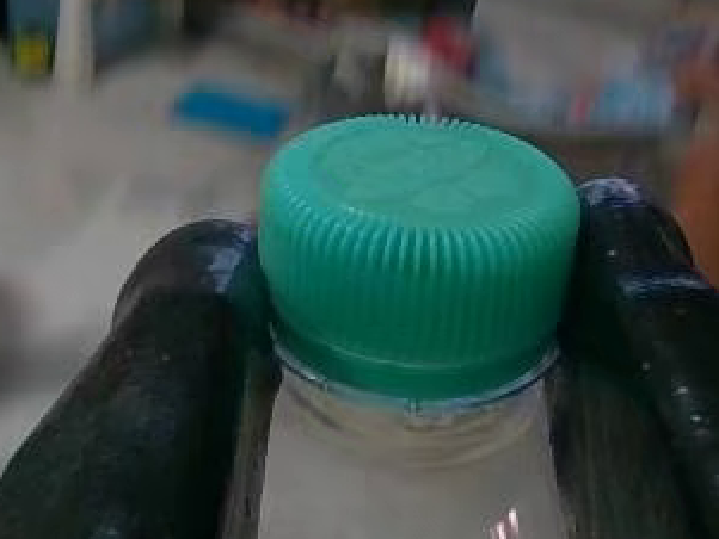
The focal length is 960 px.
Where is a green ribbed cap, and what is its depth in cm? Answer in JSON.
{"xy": [414, 354], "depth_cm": 8.0}
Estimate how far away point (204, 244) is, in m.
0.084
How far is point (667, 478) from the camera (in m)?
0.064
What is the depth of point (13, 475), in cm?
6.3
